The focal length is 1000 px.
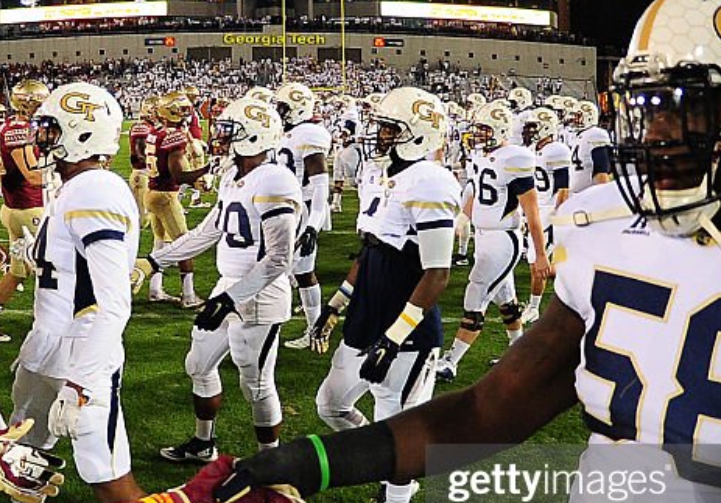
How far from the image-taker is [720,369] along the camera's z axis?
232 cm

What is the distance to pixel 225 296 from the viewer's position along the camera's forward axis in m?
6.77

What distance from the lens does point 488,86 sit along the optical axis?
7050 cm

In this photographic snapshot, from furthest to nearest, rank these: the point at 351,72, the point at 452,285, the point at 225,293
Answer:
the point at 351,72, the point at 452,285, the point at 225,293

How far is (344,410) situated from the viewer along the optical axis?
21.5ft

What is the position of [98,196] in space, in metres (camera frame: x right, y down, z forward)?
(-1.43, -0.30, 5.40)

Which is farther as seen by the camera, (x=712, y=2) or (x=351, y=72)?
(x=351, y=72)

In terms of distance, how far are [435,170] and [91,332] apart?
2.53 metres

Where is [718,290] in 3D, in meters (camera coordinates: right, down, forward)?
(0.81, 0.09, 2.36)

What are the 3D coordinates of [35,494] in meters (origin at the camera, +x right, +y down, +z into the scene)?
(-0.86, 0.64, 2.56)

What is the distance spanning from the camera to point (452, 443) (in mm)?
2718

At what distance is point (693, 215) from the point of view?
7.89ft

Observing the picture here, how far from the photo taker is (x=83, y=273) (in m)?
5.39

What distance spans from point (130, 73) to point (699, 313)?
65786 millimetres

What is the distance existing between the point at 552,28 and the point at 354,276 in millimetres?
79151

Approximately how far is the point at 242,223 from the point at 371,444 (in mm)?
4369

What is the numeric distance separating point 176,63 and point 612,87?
69.8 m

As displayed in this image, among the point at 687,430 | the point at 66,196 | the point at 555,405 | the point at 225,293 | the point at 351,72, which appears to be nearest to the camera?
the point at 687,430

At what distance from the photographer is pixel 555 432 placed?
8206 mm

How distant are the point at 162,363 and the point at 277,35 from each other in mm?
63617

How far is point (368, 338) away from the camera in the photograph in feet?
21.9

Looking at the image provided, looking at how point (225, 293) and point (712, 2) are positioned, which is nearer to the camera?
point (712, 2)
